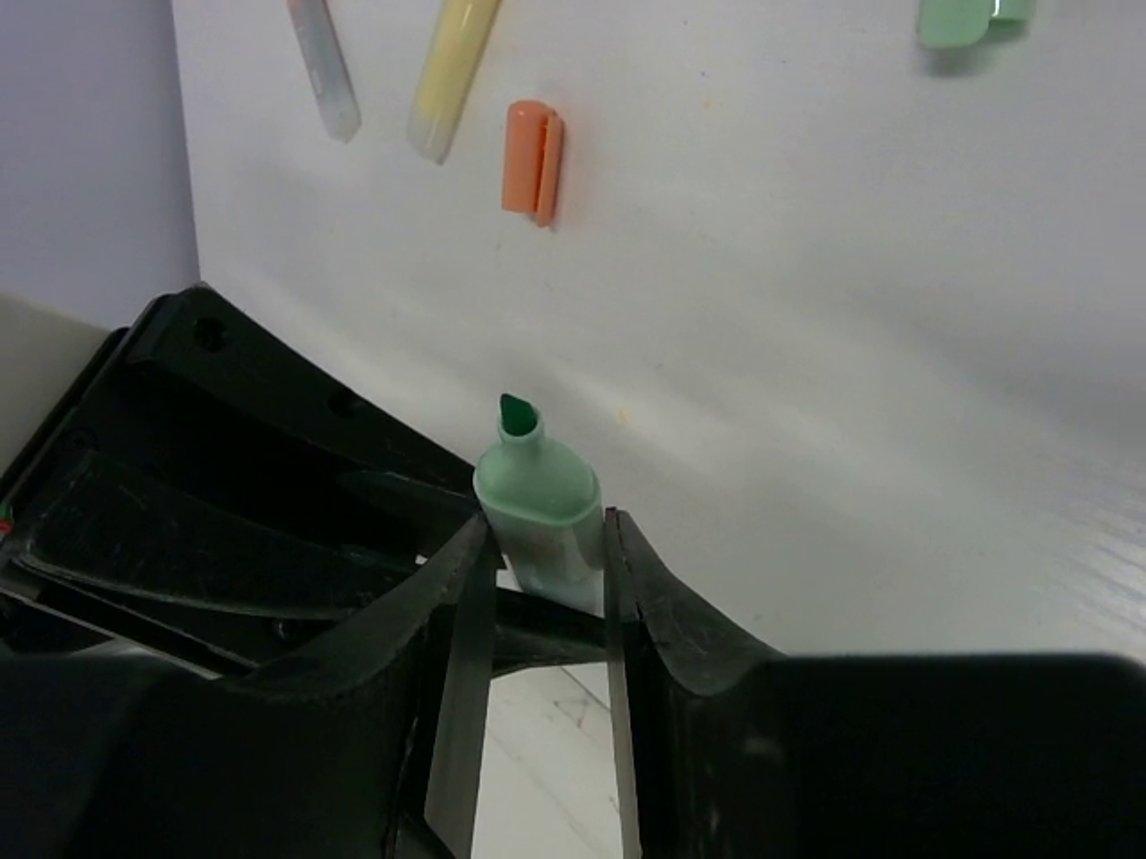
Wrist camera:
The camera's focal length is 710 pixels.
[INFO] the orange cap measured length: 0.039 m
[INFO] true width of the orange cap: 0.020 m
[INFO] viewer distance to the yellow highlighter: 0.288 m
